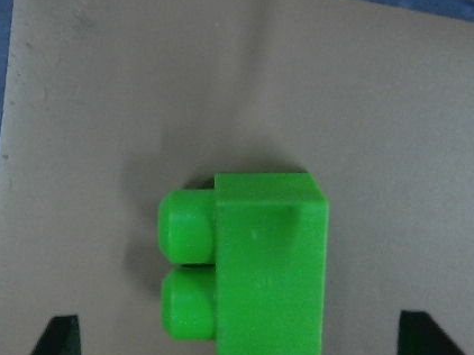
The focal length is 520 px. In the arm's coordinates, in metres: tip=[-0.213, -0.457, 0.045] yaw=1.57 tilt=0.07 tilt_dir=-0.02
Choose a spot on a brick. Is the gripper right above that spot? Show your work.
Brick: at (269, 272)
Going straight down, the gripper lands at: (232, 293)
Offset right in the picture ~ 0.013 m
Offset up in the picture ~ 0.008 m
Picture right, in the arm's axes = (cos(yaw), sin(yaw)) = (cos(1.57), sin(1.57)) = (0.001, 1.000)
Picture up, in the arm's axes = (-sin(yaw), cos(yaw)) = (-1.000, 0.001)
Move = offset right * picture right + offset up * picture up = 0.013 * (0.001, 1.000) + 0.008 * (-1.000, 0.001) = (-0.008, 0.013) m
Target = tip + move = (-0.213, -0.457) + (-0.008, 0.013) = (-0.221, -0.444) m
Length of the move = sqrt((-0.008)**2 + 0.013**2) = 0.015 m
Lined up (within 0.02 m)? 0.015 < 0.02, so yes
